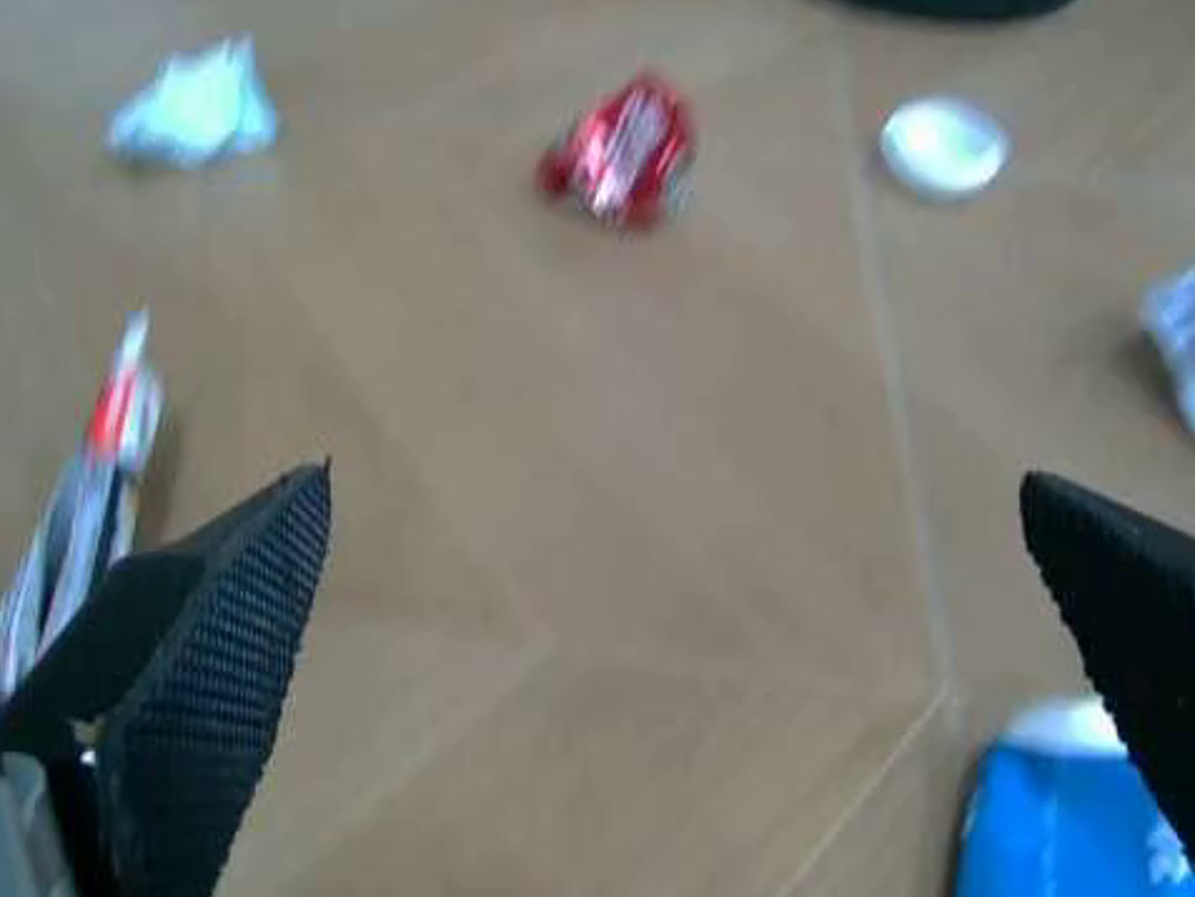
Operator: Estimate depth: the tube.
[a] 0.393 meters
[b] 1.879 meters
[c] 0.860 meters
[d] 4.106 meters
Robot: [a]
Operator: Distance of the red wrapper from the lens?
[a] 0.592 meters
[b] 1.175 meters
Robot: [a]
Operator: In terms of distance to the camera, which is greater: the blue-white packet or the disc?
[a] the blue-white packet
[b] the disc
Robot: [b]
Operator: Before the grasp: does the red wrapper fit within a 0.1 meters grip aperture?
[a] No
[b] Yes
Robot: [b]
